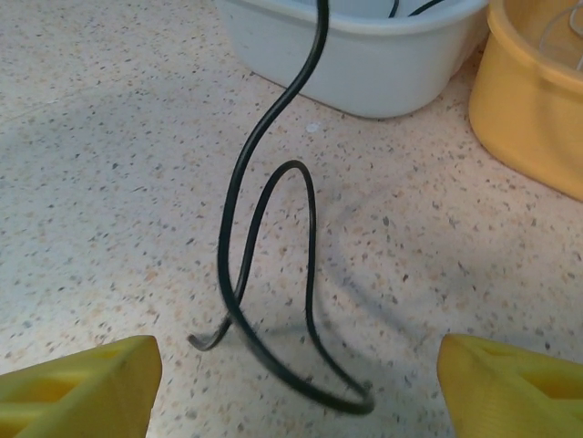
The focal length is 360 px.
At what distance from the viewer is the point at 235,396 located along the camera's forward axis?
141 mm

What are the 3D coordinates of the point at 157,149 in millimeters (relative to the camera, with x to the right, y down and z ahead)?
(-80, -43, 209)

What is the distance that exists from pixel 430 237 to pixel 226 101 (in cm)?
14.6

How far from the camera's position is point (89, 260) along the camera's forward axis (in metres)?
0.18

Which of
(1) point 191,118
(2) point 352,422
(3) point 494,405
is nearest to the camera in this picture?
(3) point 494,405

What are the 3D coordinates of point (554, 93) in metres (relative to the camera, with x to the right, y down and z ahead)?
(0.096, -0.047, 0.129)

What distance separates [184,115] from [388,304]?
0.16 metres

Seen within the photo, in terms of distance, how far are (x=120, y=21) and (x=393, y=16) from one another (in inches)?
8.23

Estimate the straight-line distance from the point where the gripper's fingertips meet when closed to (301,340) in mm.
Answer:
58

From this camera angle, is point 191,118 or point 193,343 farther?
point 191,118

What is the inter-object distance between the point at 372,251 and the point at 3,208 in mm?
202

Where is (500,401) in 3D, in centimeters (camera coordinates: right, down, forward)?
(4.0, 3.4, 6.7)

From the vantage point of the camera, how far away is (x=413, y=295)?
0.508 ft

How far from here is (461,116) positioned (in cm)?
20.2

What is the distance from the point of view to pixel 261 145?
0.20 m

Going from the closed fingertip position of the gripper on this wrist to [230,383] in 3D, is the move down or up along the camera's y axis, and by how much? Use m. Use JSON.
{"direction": "down", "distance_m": 0.030}

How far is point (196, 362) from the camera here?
14.8 centimetres

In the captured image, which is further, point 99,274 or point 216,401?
point 99,274

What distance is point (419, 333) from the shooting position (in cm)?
14.7

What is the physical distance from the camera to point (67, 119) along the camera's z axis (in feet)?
0.75

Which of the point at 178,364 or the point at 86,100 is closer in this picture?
the point at 178,364

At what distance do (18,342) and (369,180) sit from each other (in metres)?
0.18

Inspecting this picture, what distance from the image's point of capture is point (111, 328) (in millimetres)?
158

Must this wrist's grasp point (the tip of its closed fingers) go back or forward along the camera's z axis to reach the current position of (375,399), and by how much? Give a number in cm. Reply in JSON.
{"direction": "forward", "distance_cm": 4.3}

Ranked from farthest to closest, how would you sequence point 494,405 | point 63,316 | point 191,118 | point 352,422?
point 191,118 > point 63,316 > point 352,422 > point 494,405

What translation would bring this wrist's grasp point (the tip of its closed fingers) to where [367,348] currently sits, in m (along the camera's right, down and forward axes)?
(0.029, 0.017, 0.053)

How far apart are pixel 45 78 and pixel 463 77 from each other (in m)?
0.28
